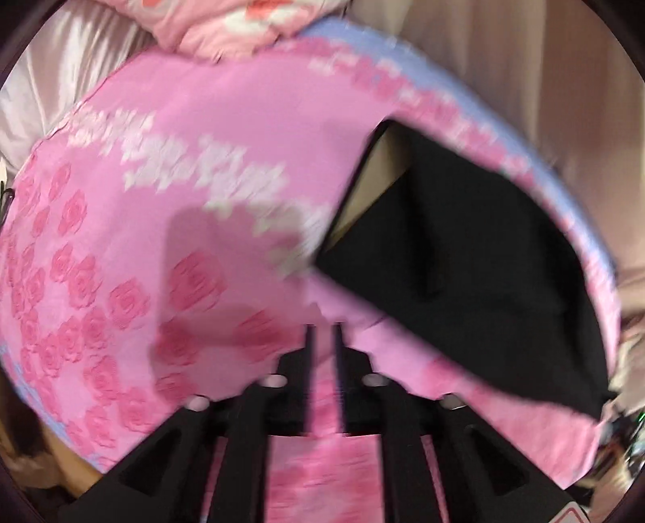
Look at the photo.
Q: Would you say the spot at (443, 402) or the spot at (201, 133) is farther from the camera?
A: spot at (201, 133)
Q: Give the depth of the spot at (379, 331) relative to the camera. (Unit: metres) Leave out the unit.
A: 0.177
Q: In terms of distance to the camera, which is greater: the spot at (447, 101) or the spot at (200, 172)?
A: spot at (447, 101)
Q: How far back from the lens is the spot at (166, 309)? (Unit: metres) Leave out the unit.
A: 0.143
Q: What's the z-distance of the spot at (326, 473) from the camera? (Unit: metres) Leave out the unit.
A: 0.130
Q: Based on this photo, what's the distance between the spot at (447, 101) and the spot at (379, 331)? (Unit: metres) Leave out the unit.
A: 0.421
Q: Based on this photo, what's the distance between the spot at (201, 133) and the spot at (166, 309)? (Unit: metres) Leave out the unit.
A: 0.163
